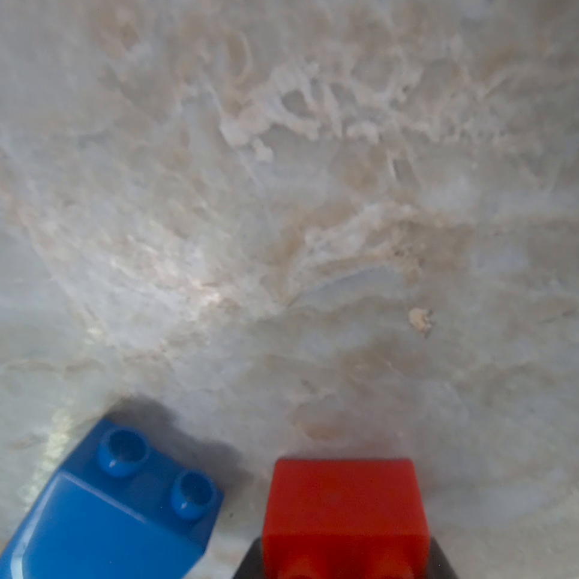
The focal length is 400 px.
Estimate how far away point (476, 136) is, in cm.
6.7
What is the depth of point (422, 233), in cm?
7.3
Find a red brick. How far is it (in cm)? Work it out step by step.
Position in the image: (343, 517)
Edge pixels: (266, 574), (424, 574)
Apparent size = 424 - 266 = 158 px
Real size ≈ 3.0 cm
Distance from the camera = focal length * real size / apparent size = 400 * 3.0 / 158 = 7.6 cm
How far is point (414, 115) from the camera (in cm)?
6.6
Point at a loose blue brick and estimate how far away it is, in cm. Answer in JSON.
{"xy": [103, 531], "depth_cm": 7.9}
